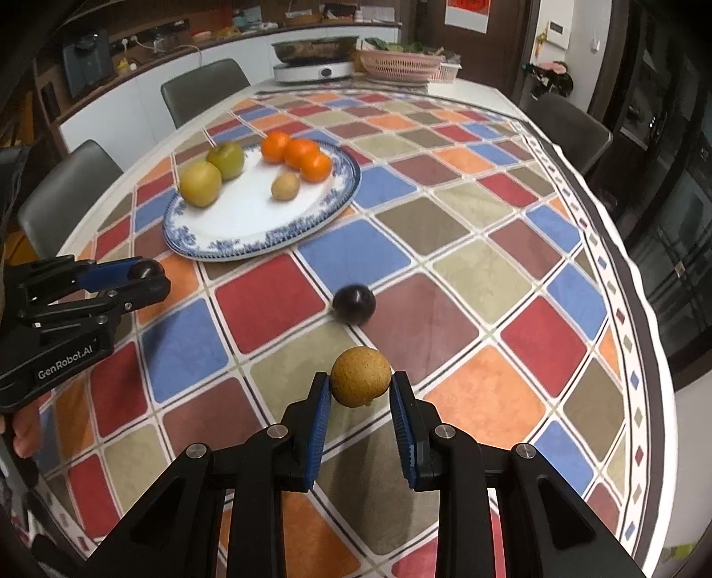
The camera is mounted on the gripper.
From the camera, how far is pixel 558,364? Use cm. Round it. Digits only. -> 16
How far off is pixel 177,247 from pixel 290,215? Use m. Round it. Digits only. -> 0.11
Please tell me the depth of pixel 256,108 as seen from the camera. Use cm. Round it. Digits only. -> 46
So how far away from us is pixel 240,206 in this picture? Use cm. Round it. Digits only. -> 25
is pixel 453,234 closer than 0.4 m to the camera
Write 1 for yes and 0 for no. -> 1
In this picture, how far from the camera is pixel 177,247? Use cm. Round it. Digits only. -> 20
